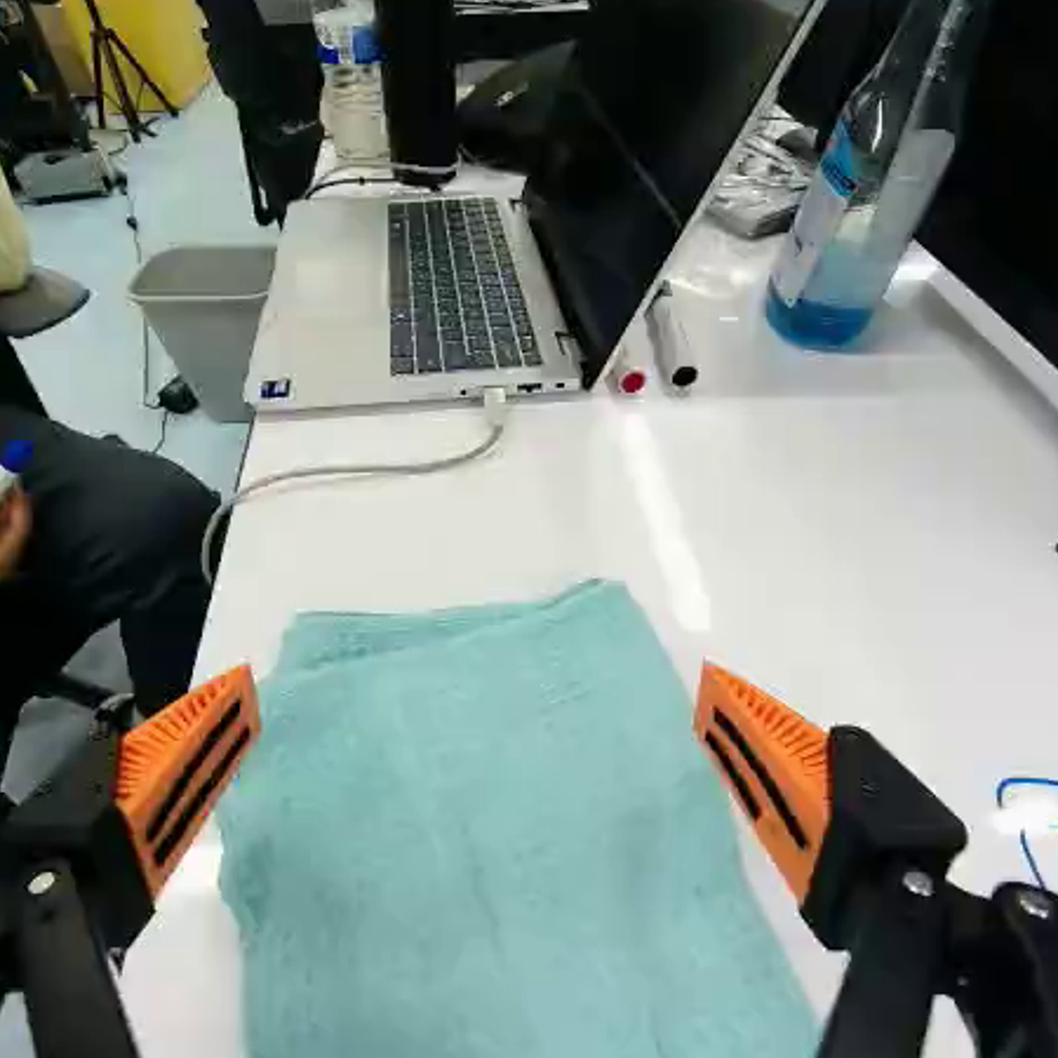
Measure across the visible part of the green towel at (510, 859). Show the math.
Actual size ≈ 18.4 cm
Edge pixels: (221, 892), (738, 834)
Size in pixels = √((738 - 221)² + (892 - 834)²) = 520 px
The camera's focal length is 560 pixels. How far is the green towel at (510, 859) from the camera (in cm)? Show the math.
Depth = focal length · actual size / size in pixels = 560 · 18.4 / 520 = 19.8 cm
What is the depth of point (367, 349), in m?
0.394
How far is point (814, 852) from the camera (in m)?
0.118
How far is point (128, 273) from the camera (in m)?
2.086
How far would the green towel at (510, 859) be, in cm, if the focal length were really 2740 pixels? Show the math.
Depth = focal length · actual size / size in pixels = 2740 · 18.4 / 520 = 97.0 cm
